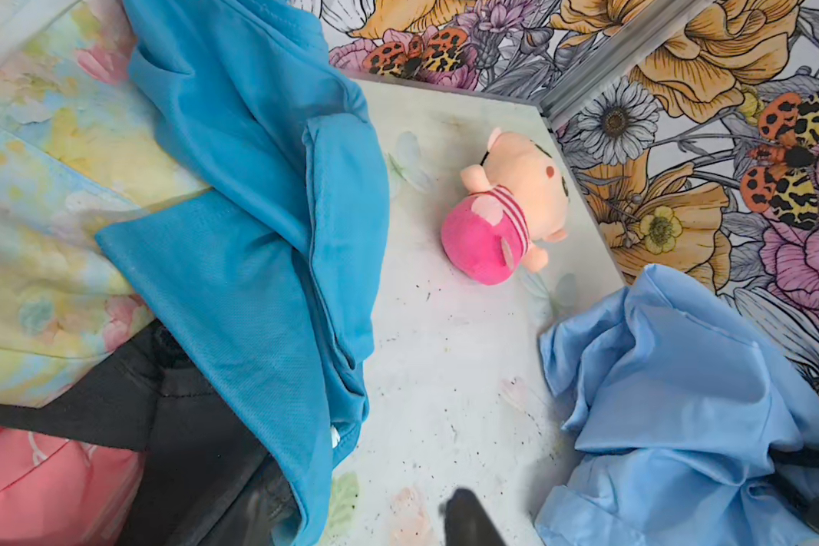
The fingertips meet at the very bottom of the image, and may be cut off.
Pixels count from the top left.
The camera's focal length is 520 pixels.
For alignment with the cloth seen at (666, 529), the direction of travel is right.
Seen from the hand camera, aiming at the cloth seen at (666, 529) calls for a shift down.
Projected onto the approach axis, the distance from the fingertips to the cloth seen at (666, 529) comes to 8 inches.
